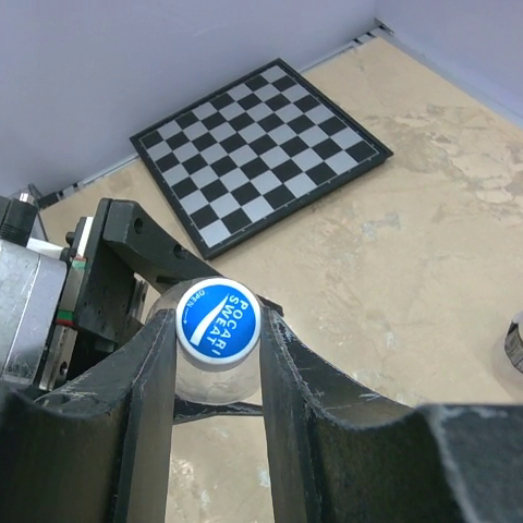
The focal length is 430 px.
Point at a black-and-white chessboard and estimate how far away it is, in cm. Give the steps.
Position in the image: (264, 146)
Opposite edges: (168, 200), (335, 106)
Size in the image = sqrt((335 - 168)**2 + (200 - 106)**2) = 192 px
True size ~ 31.0 cm
Depth = focal length * true size / size in the image = 430 * 31.0 / 192 = 69.4 cm
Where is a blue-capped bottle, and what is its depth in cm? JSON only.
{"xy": [218, 311], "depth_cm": 13.5}
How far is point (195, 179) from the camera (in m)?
0.672
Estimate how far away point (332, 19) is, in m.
0.798
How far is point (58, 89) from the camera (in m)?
0.660
